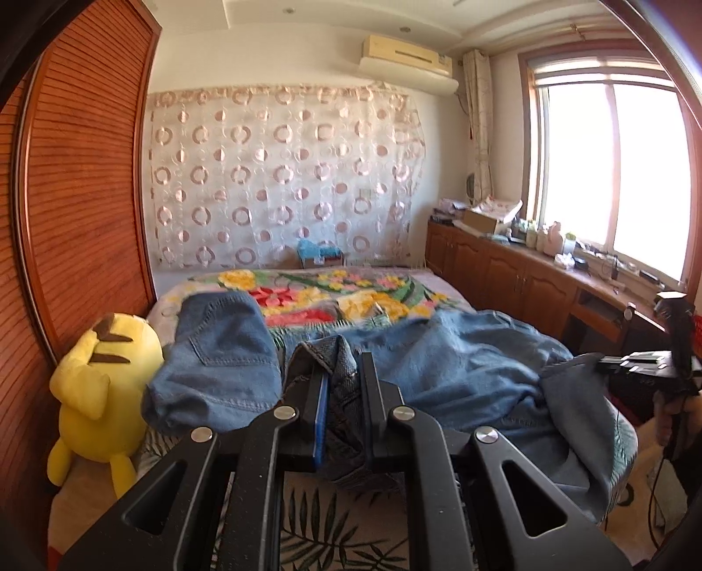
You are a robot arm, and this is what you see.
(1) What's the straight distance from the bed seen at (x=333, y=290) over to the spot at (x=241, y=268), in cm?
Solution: 105.8 cm
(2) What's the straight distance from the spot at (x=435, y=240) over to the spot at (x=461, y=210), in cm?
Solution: 34.7 cm
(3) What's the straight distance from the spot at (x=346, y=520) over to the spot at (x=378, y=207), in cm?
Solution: 209.3 cm
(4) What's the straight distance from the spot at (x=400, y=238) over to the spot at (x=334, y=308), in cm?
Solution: 136.8 cm
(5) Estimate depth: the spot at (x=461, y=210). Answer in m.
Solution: 1.900 m
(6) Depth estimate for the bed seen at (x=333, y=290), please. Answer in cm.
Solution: 123.0 cm
